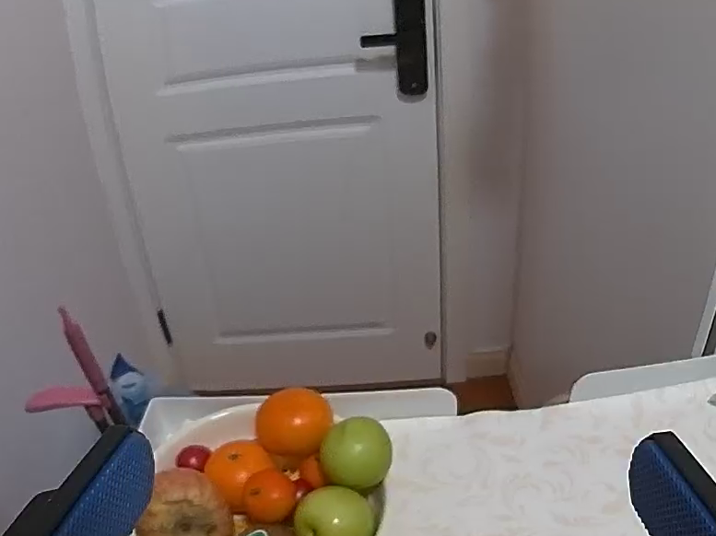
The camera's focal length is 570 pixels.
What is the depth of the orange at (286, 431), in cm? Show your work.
Real span ≈ 6.0 cm
Edge pixels: (265, 450), (326, 399)
Span in pixels = sqrt((326 - 265)^2 + (450 - 399)^2) = 80 px
Distance = focal length * real span / span in pixels = 570 * 6.0 / 80 = 42.8 cm
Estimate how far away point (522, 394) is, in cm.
141.1
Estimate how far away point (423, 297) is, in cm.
144.0
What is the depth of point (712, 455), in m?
0.410
